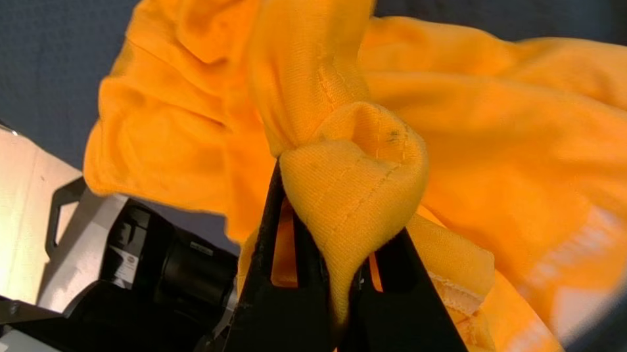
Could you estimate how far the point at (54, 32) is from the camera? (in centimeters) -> 25.8 cm
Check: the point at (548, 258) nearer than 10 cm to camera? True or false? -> false
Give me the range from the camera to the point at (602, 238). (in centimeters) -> 21.1 cm
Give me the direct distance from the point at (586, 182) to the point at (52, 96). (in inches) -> 12.5 in
